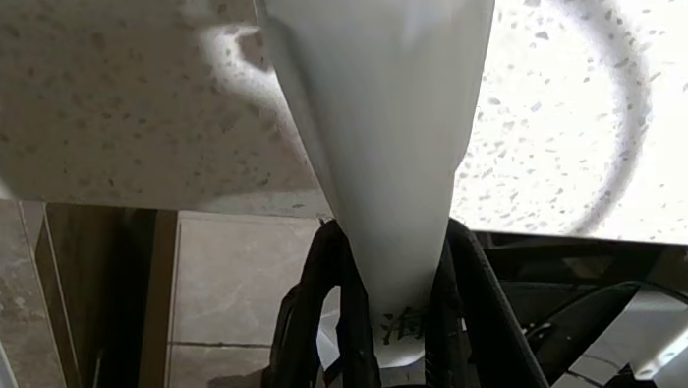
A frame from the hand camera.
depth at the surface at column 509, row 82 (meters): 0.203
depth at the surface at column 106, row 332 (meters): 1.132
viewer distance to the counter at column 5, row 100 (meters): 0.188
